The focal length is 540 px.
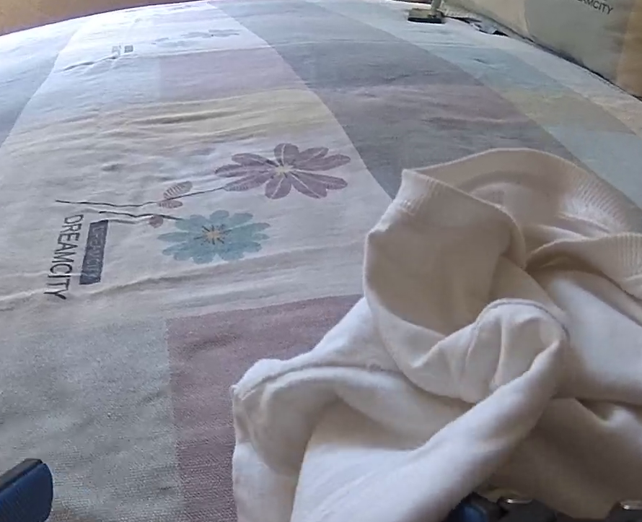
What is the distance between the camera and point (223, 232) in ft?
1.188

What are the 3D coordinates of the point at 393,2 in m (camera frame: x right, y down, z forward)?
(0.231, -0.743, 1.418)

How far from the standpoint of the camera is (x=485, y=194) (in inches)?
8.45

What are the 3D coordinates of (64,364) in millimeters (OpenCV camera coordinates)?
(-132, 52, 252)

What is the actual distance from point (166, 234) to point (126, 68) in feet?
1.511

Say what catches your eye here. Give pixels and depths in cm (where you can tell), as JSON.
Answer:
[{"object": "pillow", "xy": [588, 3], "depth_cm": 78.1}, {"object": "bed", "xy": [18, 357], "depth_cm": 25.2}, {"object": "crumpled white garment", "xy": [487, 372]}]

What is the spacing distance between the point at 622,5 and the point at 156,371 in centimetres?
90.5

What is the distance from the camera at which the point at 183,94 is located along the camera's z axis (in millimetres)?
596

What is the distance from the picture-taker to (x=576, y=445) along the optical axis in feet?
0.451

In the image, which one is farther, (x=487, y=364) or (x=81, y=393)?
(x=81, y=393)

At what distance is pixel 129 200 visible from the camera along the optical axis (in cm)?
39.8

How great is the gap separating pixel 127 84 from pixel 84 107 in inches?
3.42

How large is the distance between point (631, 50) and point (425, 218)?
81.6 centimetres

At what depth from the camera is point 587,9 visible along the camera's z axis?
78.4cm

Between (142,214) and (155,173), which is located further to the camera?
(155,173)

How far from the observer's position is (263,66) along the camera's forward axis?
696 mm

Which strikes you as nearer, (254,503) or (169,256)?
(254,503)

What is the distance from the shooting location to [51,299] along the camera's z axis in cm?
29.3
